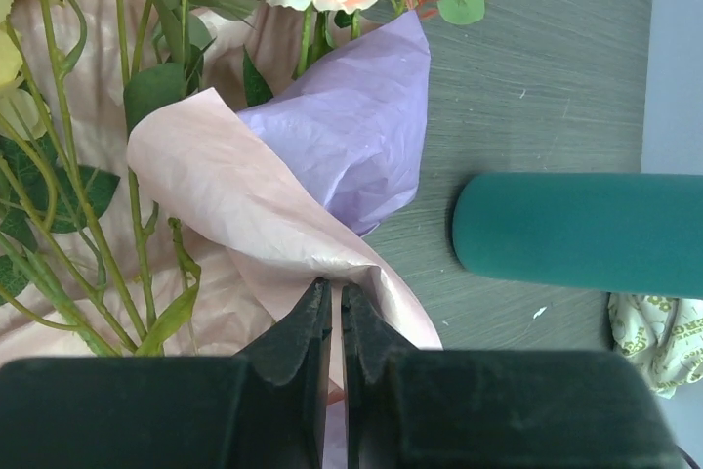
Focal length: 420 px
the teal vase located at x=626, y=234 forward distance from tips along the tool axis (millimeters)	91
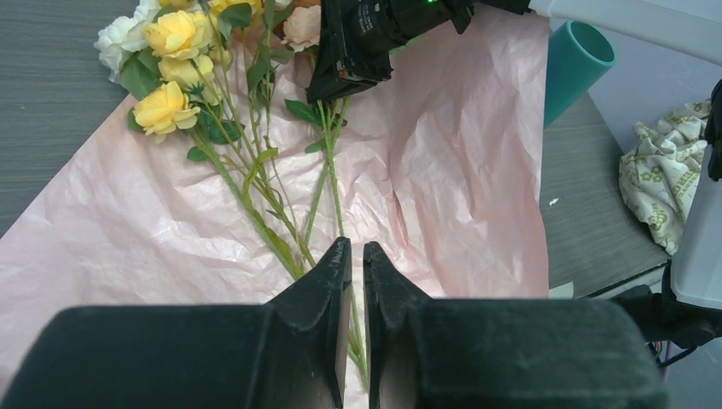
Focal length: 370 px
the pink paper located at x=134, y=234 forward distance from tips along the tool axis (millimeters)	119
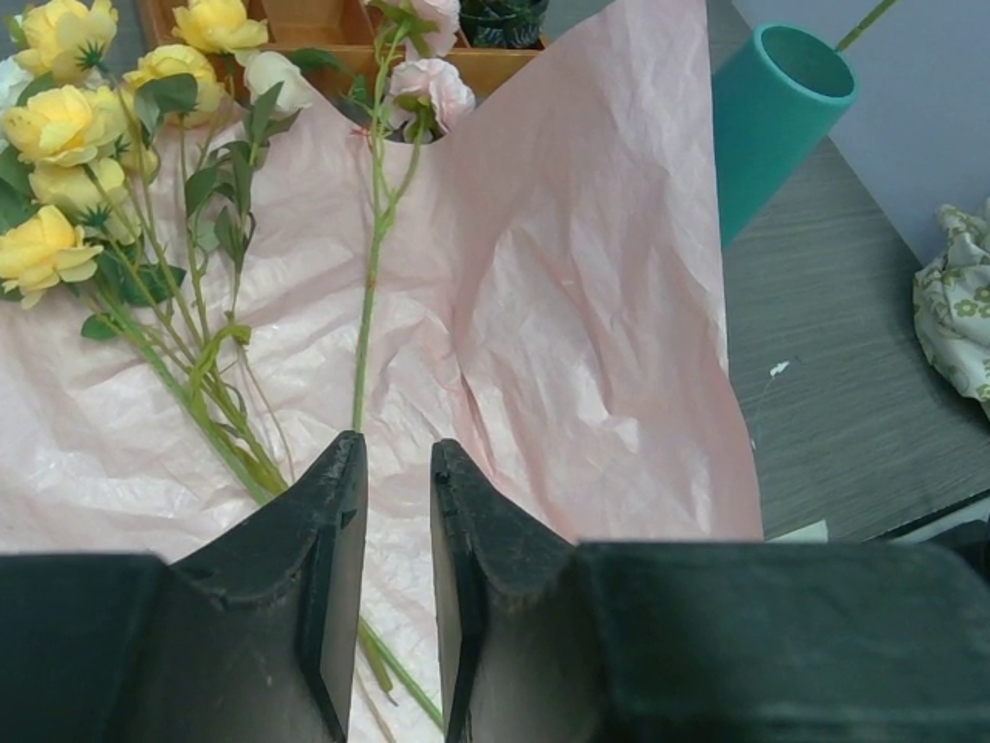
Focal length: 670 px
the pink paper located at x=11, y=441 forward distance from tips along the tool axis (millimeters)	122
